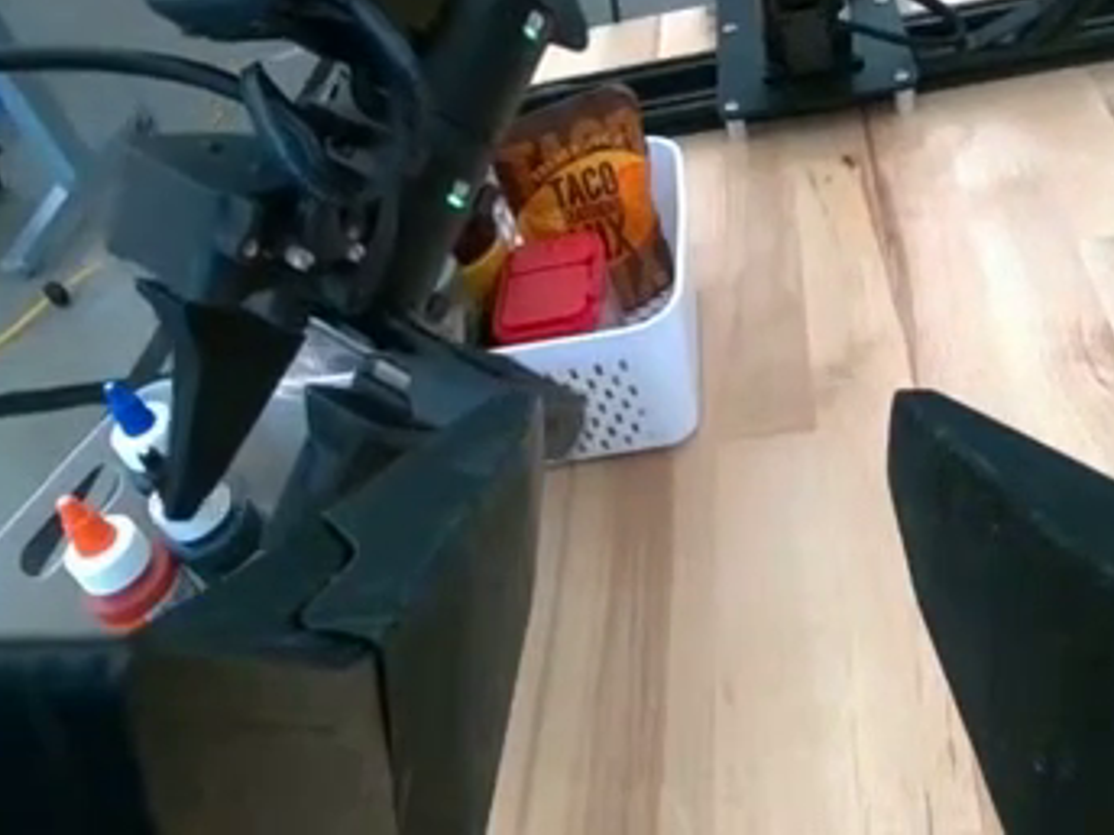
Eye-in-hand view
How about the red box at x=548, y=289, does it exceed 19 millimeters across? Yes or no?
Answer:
Yes.
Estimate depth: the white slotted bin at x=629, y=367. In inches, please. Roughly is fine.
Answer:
18 inches.
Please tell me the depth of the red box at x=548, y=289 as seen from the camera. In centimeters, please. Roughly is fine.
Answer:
47 centimeters.
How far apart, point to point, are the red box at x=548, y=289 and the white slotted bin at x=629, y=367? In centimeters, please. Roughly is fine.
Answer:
5 centimeters.
